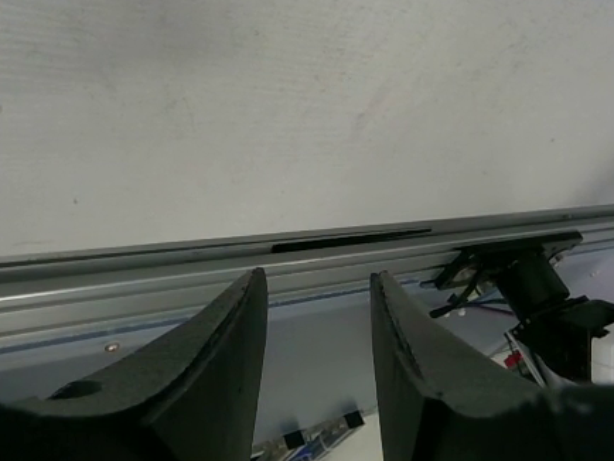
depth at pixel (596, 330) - 51.0 centimetres
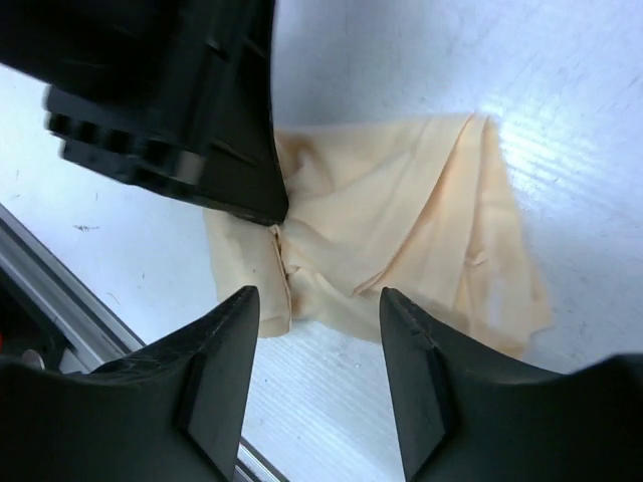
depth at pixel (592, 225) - 16.0 centimetres
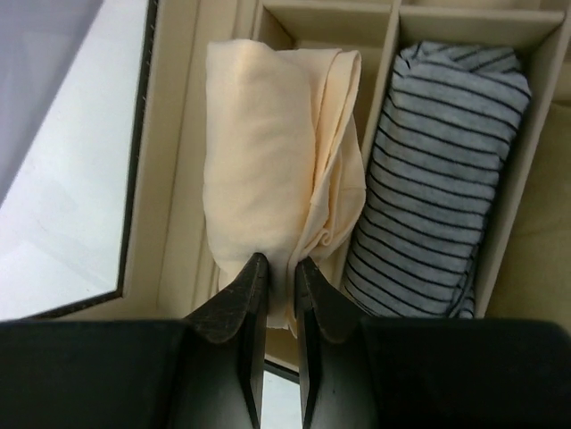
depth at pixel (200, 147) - 16.8 centimetres
